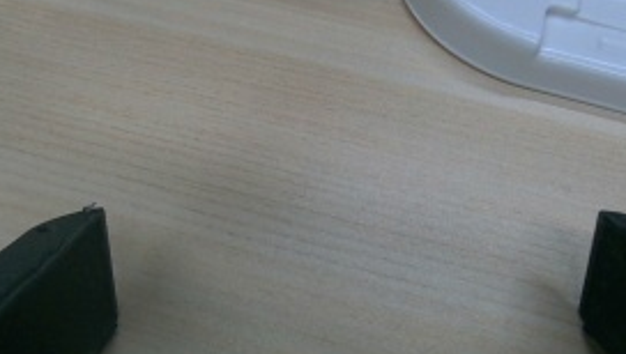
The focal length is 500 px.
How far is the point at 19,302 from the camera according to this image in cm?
6.0

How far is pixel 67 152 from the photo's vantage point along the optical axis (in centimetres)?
11.4

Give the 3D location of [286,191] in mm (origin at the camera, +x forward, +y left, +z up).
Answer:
(110, 6, -3)

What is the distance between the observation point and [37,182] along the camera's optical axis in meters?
0.110

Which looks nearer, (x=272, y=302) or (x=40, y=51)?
(x=272, y=302)

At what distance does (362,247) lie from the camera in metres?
0.104

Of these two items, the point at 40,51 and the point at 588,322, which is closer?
the point at 588,322

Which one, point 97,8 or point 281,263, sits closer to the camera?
point 281,263

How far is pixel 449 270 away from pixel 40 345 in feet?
0.242

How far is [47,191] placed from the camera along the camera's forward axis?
0.108 metres

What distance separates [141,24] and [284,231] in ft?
0.235

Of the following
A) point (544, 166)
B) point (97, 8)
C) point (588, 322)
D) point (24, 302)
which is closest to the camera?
point (24, 302)

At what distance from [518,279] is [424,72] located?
2.19 inches

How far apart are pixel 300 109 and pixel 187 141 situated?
28 millimetres

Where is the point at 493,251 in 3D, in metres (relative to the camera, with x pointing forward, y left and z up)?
(0.104, -0.037, -0.016)

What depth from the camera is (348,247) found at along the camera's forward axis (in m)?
0.104

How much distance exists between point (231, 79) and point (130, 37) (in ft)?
0.102

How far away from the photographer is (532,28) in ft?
0.389

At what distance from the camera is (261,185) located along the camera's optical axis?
0.362 feet

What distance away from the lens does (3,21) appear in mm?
134

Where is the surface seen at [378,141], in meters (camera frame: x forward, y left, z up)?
(0.117, -0.015, 0.008)

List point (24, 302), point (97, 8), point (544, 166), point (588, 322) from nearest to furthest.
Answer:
point (24, 302) → point (588, 322) → point (544, 166) → point (97, 8)

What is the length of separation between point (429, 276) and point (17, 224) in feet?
0.286
